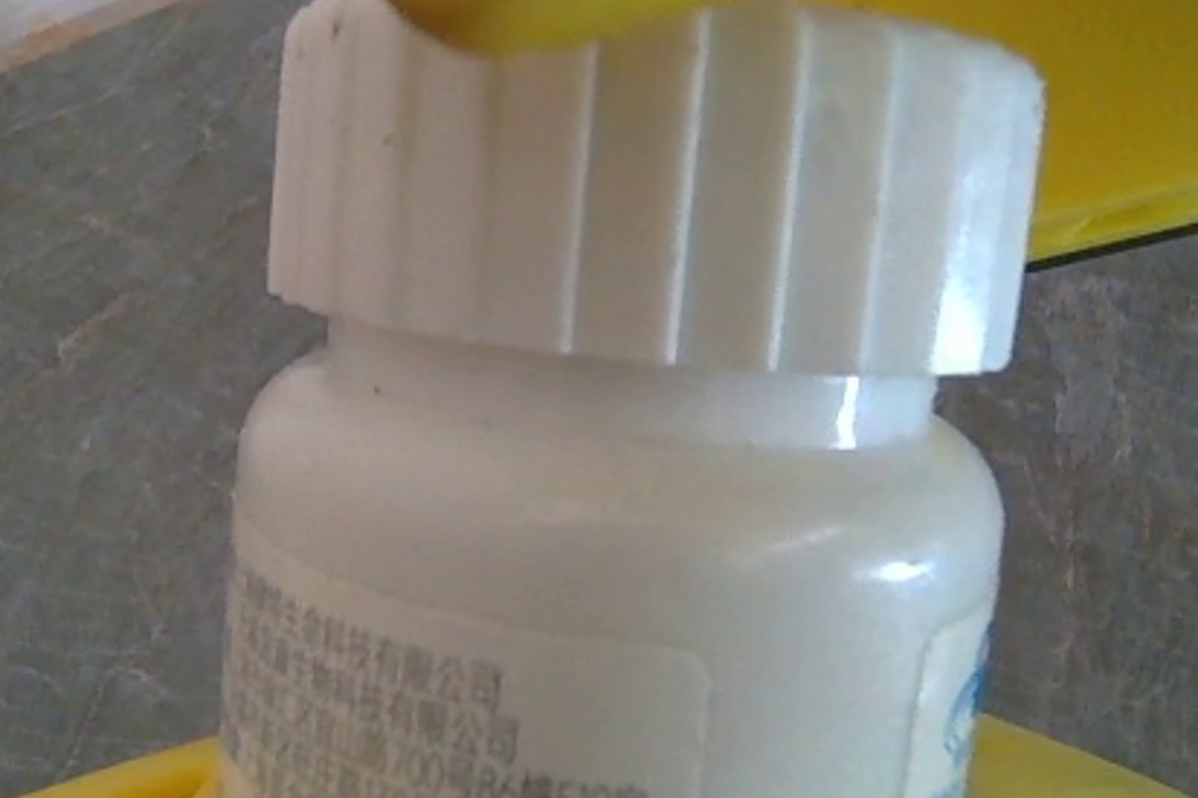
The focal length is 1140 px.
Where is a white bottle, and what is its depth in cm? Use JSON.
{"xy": [622, 532], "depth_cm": 5.4}
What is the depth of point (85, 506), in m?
0.341
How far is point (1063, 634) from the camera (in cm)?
34.8
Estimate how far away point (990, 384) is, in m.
0.420
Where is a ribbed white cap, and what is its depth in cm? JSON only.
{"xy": [764, 184], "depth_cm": 5.4}
